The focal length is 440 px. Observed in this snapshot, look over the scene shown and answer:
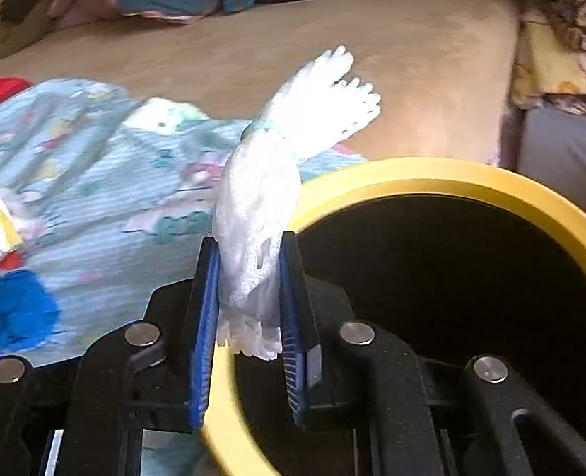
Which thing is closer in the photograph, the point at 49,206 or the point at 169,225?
the point at 169,225

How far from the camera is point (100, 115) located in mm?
511

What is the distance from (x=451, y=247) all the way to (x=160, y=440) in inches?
9.67

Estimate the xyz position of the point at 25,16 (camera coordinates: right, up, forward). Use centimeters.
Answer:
(-100.7, 79.7, 125.0)

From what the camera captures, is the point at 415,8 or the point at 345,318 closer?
the point at 345,318

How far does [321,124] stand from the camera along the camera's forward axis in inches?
6.28

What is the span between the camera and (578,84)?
0.697 metres

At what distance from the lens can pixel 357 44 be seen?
673 millimetres

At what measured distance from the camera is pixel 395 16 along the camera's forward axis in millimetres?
786

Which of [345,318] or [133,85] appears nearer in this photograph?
[345,318]

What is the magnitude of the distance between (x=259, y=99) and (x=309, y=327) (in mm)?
513

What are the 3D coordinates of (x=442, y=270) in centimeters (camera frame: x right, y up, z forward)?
(12.0, -2.9, 33.5)

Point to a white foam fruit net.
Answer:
[259, 222]

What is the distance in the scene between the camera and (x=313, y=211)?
0.967 ft

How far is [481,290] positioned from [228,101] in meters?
0.413

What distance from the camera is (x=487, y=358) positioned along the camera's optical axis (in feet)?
0.262

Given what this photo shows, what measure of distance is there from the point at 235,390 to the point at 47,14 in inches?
65.48

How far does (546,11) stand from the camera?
736mm
